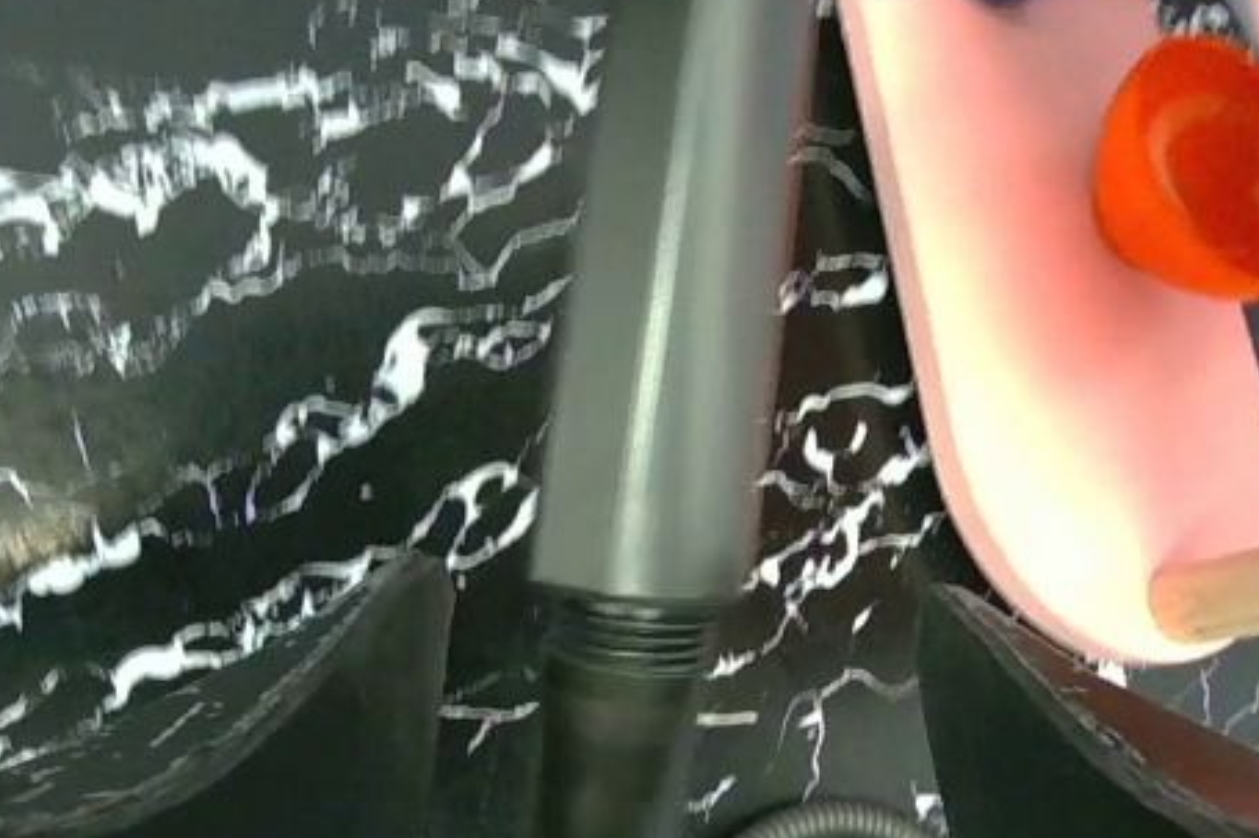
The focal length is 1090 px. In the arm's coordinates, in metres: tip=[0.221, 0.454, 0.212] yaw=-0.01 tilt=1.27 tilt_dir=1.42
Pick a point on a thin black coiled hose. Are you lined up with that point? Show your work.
Thin black coiled hose: pixel (837, 820)
Spot straight below the gripper: (673, 600)
Gap right in the picture ≈ 0.136 m
Gap up in the picture ≈ -0.018 m
Picture right, in the arm's axes = (cos(yaw), sin(yaw)) = (cos(-0.01), sin(-0.01)) = (1.000, -0.010)
Picture up, in the arm's axes = (-sin(yaw), cos(yaw)) = (0.010, 1.000)
Move = gap right × picture right + gap up × picture up = 0.136 × (1.000, -0.010) + (-0.018) × (0.010, 1.000) = (0.136, -0.019) m
Target = tip + move = (0.221, 0.454) + (0.136, -0.019) = (0.357, 0.435) m
Length of the move = √(0.136² + (-0.019)²) = 0.137 m
Lined up (within 0.02 m)? 0.137 ≥ 0.02, so no
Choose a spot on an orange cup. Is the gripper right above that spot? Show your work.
Orange cup: pixel (1232, 200)
Spot straight below the gripper: (673, 600)
Gap right in the picture ≈ 0.298 m
Gap up in the picture ≈ 0.221 m
Picture right, in the arm's axes = (cos(yaw), sin(yaw)) = (cos(-0.01), sin(-0.01)) = (1.000, -0.010)
Picture up, in the arm's axes = (-sin(yaw), cos(yaw)) = (0.010, 1.000)
Move = gap right × picture right + gap up × picture up = 0.298 × (1.000, -0.010) + 0.221 × (0.010, 1.000) = (0.300, 0.218) m
Target = tip + move = (0.221, 0.454) + (0.300, 0.218) = (0.521, 0.672) m
Length of the move = √(0.300² + 0.218²) = 0.371 m
Lined up (within 0.02 m)? 0.371 ≥ 0.02, so no
